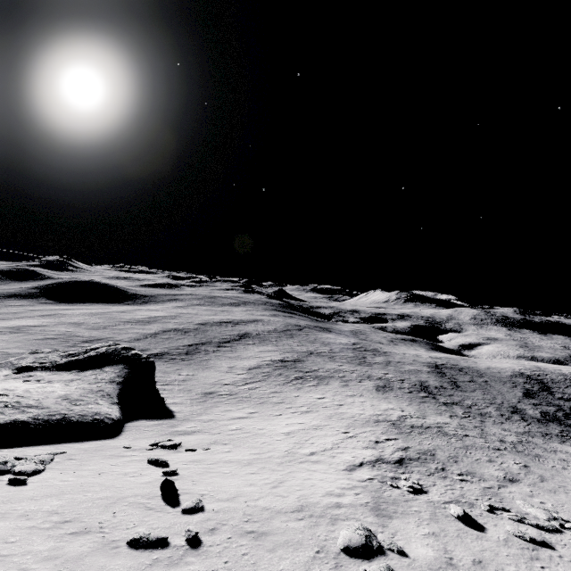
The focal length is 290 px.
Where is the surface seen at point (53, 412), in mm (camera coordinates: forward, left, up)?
(20375, 16587, -9073)

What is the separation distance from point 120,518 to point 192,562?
11.0 feet

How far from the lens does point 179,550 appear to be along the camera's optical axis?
8.47 metres

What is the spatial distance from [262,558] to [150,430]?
1750 centimetres

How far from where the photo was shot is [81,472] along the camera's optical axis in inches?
529

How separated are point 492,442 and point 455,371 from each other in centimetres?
3355

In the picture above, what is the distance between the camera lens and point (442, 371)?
181 feet

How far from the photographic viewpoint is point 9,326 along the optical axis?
211ft

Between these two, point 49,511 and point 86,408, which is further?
point 86,408

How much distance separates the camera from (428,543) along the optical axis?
10.6 metres

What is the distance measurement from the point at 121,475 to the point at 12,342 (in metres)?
54.4

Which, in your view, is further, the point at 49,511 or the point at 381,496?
the point at 381,496

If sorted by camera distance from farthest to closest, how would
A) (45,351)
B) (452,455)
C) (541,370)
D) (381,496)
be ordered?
(541,370)
(45,351)
(452,455)
(381,496)

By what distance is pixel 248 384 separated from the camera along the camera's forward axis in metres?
40.4

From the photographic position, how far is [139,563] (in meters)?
7.71

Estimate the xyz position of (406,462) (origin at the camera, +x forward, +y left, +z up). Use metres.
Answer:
(19.38, -8.20, -12.02)

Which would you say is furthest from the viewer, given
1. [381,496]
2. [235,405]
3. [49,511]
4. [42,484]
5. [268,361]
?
[268,361]

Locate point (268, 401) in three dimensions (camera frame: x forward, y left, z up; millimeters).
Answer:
(33094, 2017, -13496)

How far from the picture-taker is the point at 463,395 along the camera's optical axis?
43.1 metres

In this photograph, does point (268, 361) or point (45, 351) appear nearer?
point (45, 351)

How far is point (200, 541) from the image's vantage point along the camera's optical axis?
354 inches

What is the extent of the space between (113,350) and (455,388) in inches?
2012

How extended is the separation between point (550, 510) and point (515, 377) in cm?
5300
